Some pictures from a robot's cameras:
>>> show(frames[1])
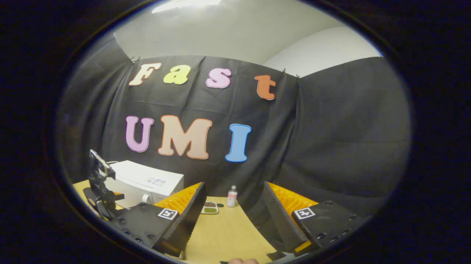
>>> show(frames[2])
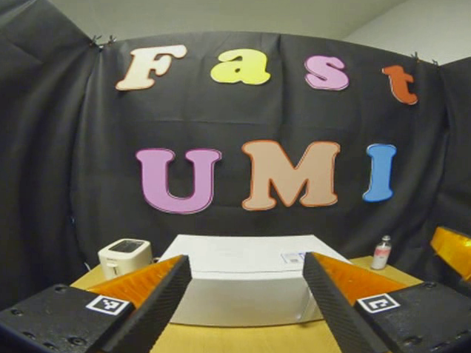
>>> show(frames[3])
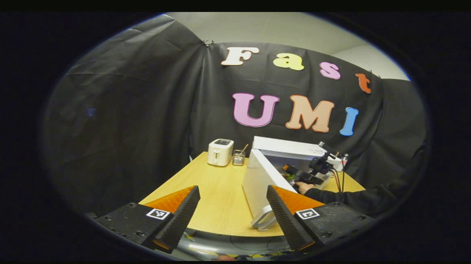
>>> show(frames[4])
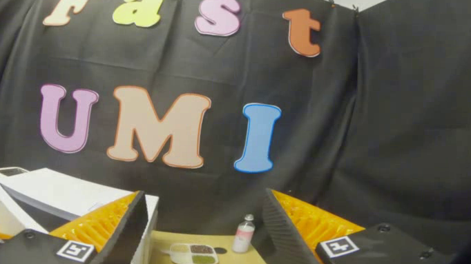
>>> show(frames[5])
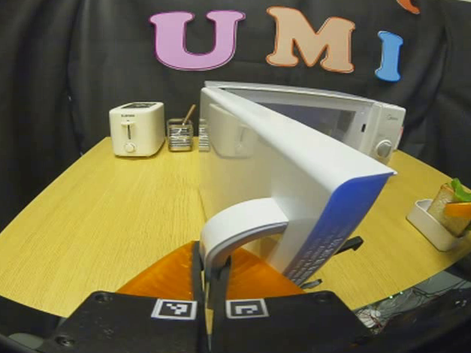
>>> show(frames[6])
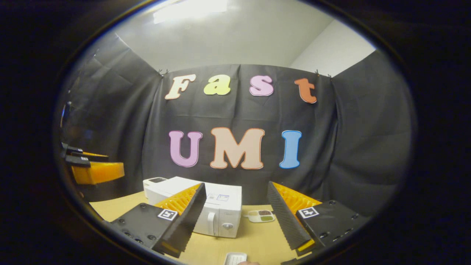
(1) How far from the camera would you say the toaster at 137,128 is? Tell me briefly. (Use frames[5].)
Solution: Maybe 22.3 inches.
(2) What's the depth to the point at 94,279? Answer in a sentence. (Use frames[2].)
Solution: The depth is 20.3 inches.
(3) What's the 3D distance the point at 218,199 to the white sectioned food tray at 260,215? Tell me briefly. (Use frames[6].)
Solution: Around 15.5 inches.
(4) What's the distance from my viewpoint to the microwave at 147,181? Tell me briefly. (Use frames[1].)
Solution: 14.8 inches from the camera.
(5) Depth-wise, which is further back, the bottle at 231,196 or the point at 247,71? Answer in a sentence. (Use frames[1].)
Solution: It would be the point at 247,71.
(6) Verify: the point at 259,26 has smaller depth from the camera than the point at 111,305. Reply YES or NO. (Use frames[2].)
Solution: NO
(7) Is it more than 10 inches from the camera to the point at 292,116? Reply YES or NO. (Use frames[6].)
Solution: YES
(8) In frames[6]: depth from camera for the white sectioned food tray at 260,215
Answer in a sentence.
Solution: I'd estimate 22.5 inches.
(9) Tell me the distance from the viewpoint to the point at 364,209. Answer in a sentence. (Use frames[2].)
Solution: The depth is 30.8 inches.
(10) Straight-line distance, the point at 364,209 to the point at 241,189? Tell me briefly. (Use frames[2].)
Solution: Approximately 18.4 inches.
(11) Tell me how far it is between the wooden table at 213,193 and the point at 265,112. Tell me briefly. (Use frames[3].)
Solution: Straight line: 26.1 inches.
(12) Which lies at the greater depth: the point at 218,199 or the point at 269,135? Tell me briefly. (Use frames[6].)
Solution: Probably the point at 269,135.
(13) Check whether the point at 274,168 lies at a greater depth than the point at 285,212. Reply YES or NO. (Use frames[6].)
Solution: YES
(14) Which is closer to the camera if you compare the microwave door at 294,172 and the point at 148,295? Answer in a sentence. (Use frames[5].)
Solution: The nearer one is the point at 148,295.
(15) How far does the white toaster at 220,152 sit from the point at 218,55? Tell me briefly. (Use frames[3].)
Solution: 31.5 inches or so.
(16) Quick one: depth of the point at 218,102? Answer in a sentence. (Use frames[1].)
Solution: I'd estimate 33.7 inches.
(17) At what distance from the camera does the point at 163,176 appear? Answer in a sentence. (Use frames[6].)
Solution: That's 30.4 inches.
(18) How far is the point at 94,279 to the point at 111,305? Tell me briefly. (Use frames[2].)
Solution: Roughly 25.1 inches.
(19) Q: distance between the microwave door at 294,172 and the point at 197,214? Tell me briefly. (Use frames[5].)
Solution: Looks like 12.5 inches.
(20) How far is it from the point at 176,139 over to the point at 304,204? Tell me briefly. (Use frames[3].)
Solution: approx 36.8 inches
